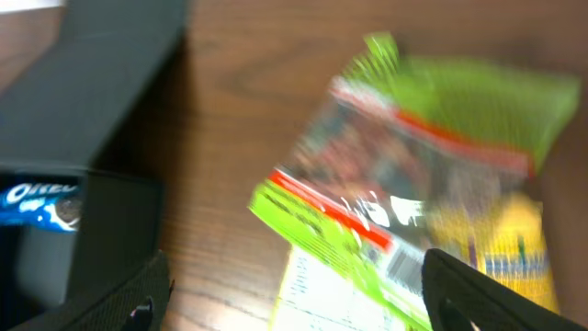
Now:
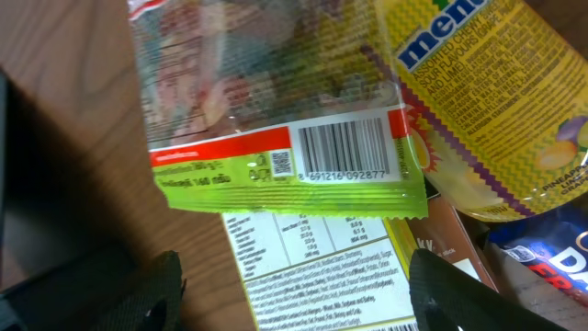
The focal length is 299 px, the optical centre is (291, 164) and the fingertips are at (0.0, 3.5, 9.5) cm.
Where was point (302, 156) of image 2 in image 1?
[388, 260]
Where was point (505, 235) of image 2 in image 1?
out of view
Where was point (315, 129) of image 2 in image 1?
[410, 253]
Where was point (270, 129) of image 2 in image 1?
[380, 230]
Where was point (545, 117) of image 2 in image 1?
out of view
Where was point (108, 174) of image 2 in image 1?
[203, 141]
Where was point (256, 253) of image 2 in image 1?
[302, 286]
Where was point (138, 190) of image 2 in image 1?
[214, 168]
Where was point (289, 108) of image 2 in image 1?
[402, 230]
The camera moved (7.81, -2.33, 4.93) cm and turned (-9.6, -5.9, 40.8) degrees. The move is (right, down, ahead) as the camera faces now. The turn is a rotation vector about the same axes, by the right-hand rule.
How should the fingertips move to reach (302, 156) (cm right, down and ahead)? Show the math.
Match in image 1: (388, 260)
Lens distortion: small
Corrected for the turn = (388, 260) rotated by (9.6, 5.9, -40.8) degrees = (443, 116)
Disparity in x = 443 - 302 = 141 px
Pixels from centre = 443 - 291 = 152 px
Depth = (focal length · move right - pixels from centre · move ahead) / disparity = (299 · 7.81 - 152 · 4.93) / 141 = (2335.19 - 749.36) / 141 = 1585.83 / 141 = 11.2 cm
Right of the camera = (x - centre x) · depth / focal length = (302 - 291) · 11.2 / 299 = 0.4 cm
Down from the camera = (y - centre y) · depth / focal length = (156 - 164) · 11.2 / 299 = -0.3 cm
Offset = (right, down, depth) - fingertips = (0.4, -0.3, 11.2) - (0.0, 3.5, 9.5) = (0.4, -3.8, 1.7) cm
Between the fingers? no
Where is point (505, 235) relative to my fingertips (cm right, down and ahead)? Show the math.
Match in image 1: out of view, so can't triangulate
Depth by eye ≈ 12.4 cm
Right of the camera = (x - centre x) · depth / focal length = (505 - 291) · 12.4 / 299 = 8.9 cm
Down from the camera = (y - centre y) · depth / focal length = (235 - 164) · 12.4 / 299 = 2.9 cm
Offset = (right, down, depth) - fingertips = (8.9, 2.9, 12.4) - (0.0, 3.5, 9.5) = (8.9, -0.6, 2.9) cm
Between the fingers? no
